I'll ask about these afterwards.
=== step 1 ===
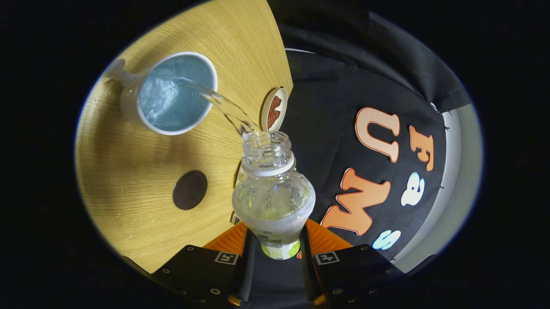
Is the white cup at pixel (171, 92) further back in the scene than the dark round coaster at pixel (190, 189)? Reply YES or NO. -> NO.
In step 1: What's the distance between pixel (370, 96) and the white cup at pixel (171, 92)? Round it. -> Approximately 96 cm.
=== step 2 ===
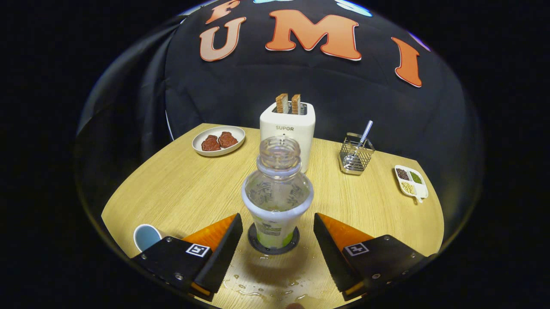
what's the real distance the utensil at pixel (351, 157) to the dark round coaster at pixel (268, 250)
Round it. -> approx 33 cm
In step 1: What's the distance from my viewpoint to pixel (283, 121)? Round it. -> Maybe 71 cm.
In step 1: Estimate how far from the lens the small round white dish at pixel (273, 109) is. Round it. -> That's 48 cm.
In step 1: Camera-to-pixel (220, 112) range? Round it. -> Depth: 27 cm.
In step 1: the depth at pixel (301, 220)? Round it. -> That's 9 cm.
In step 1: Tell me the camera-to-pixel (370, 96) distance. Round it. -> About 65 cm from the camera.
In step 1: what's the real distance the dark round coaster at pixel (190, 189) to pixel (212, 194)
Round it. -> Around 10 cm, point to point.
